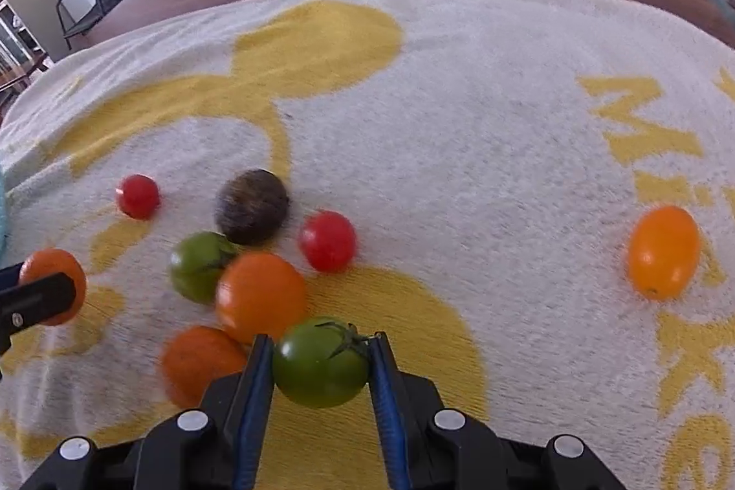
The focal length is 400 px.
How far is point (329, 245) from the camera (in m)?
0.169
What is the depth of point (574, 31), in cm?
22.4
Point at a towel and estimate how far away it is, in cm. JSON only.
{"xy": [495, 136], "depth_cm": 19.5}
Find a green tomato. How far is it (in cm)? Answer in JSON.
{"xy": [319, 366], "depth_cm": 10.5}
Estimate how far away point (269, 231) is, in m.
0.193
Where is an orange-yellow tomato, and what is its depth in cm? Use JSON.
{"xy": [653, 241], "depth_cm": 11.8}
